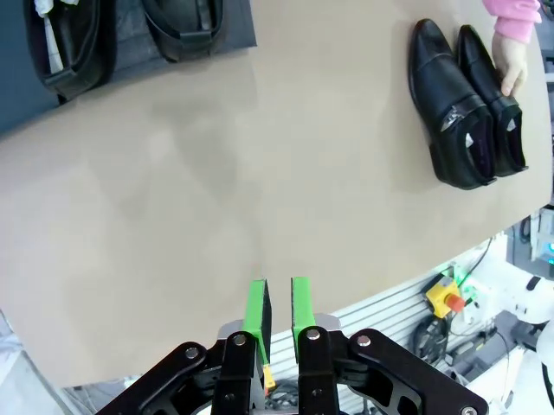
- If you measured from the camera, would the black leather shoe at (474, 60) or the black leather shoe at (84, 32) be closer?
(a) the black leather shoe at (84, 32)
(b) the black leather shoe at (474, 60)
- (a)
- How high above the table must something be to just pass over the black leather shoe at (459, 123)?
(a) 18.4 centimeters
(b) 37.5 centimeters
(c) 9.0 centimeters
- (c)
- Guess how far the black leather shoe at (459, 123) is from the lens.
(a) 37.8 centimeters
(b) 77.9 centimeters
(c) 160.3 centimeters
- (a)
